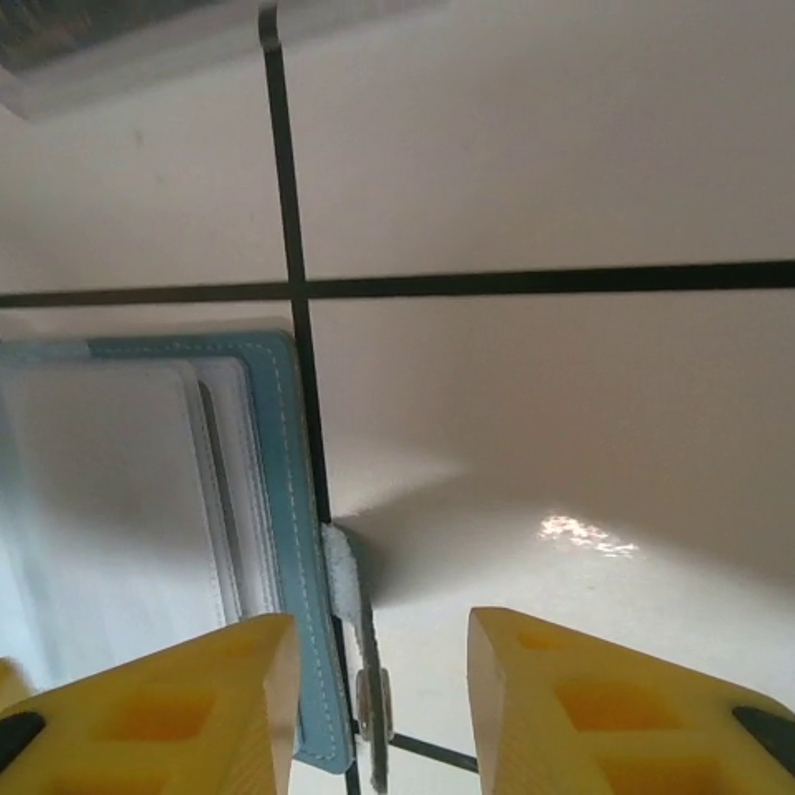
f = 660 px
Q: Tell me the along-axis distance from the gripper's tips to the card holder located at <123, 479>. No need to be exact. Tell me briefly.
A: 2 inches forward.
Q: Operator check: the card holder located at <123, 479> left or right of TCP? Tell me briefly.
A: Left, judging by the image.
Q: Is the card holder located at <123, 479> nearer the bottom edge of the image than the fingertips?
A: No.
